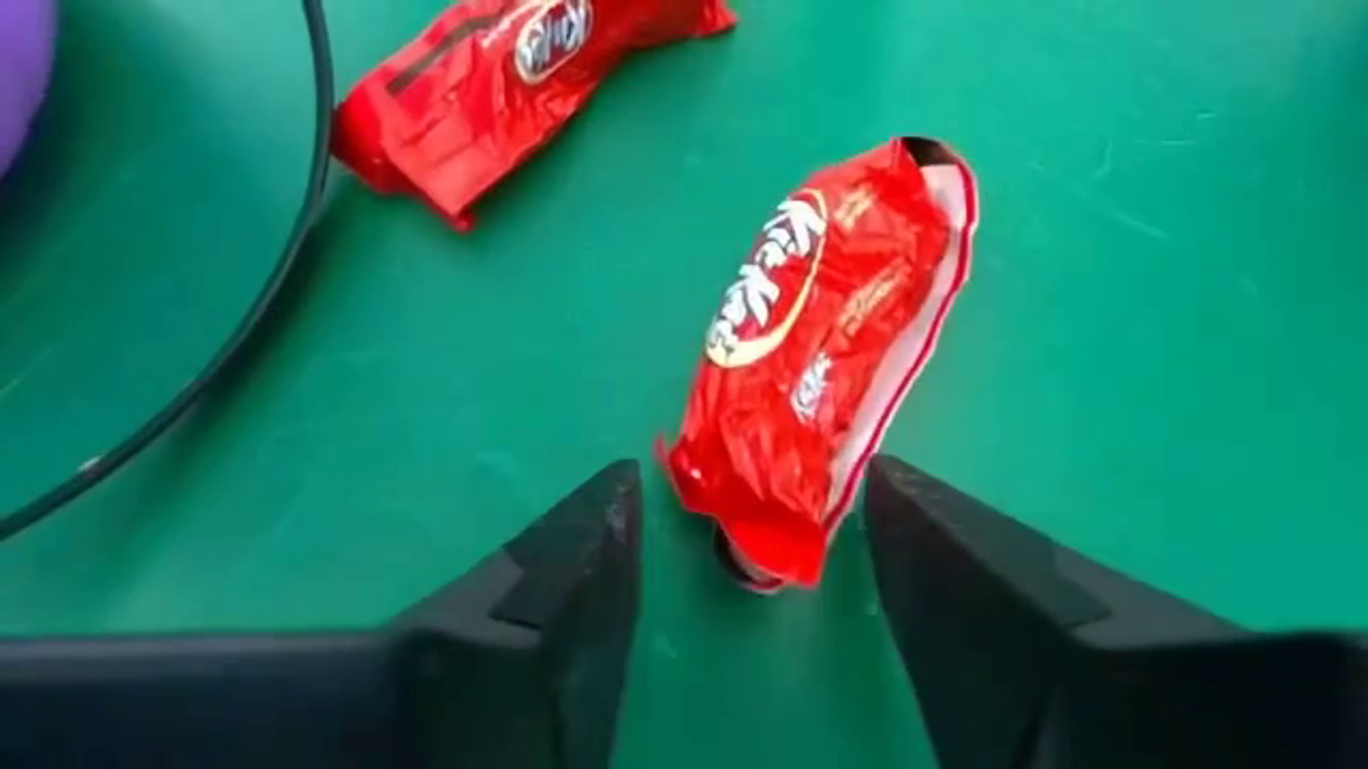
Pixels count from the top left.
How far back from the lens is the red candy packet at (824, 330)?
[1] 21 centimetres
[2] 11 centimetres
2
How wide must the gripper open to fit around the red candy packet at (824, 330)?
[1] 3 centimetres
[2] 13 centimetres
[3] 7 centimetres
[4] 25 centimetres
1
